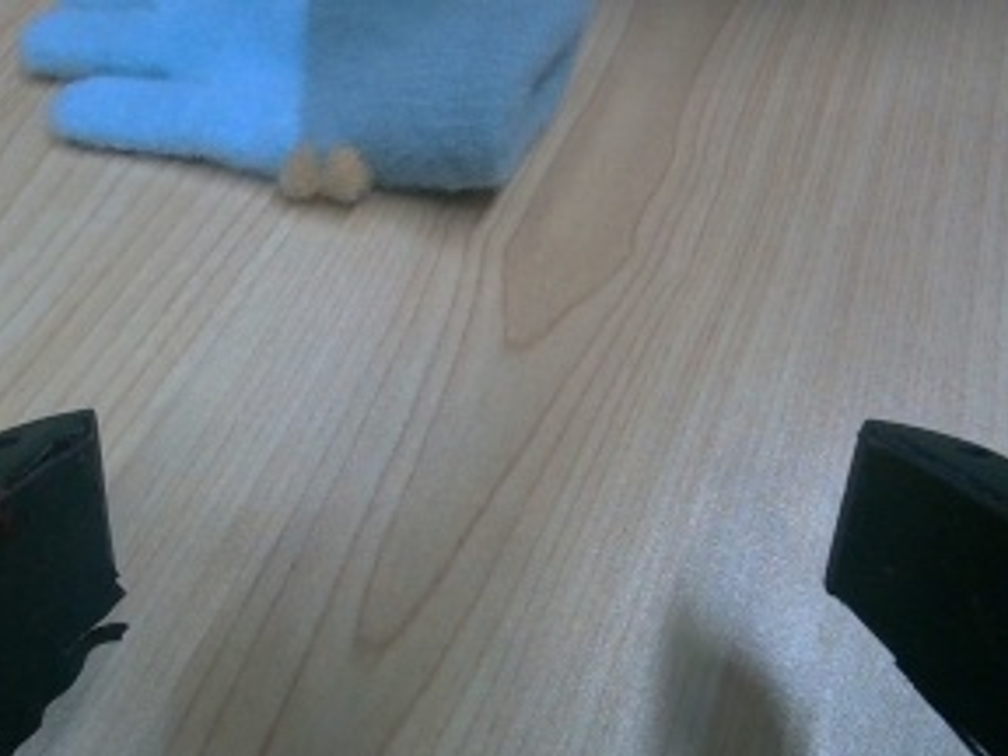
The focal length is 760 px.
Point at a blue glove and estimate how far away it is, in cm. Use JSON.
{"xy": [334, 96], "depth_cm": 15.5}
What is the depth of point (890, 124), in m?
0.165
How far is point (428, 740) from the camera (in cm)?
10.3
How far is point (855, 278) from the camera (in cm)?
14.2
